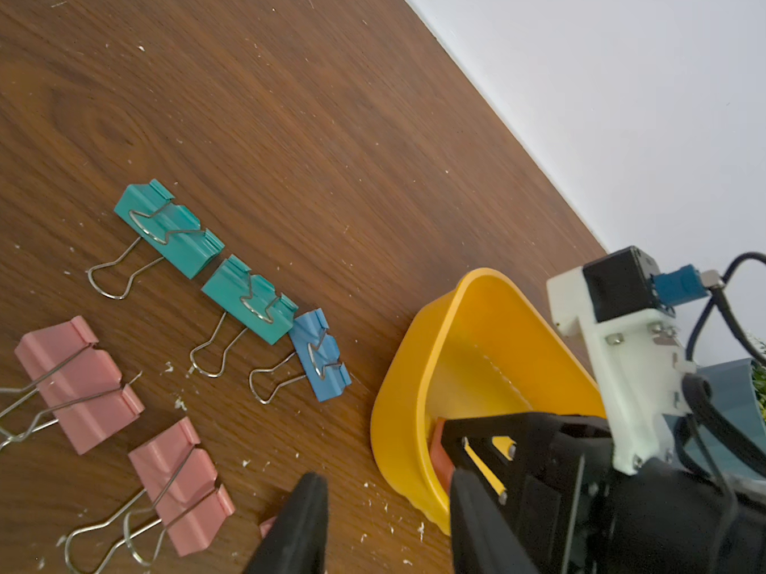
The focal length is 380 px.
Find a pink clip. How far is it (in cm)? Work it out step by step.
Position in the image: (90, 376)
Opposite edges: (45, 328), (113, 433)
Size in pixels = √((113 - 45)² + (433 - 328)²) = 125 px
Real size ≈ 5.1 cm
Depth = focal length · real size / size in pixels = 380 · 5.1 / 125 = 15.5 cm
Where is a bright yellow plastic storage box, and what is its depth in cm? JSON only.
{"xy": [483, 359], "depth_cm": 35.0}
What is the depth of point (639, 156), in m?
0.518
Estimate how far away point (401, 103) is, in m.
0.396
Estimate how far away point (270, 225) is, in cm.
26.2
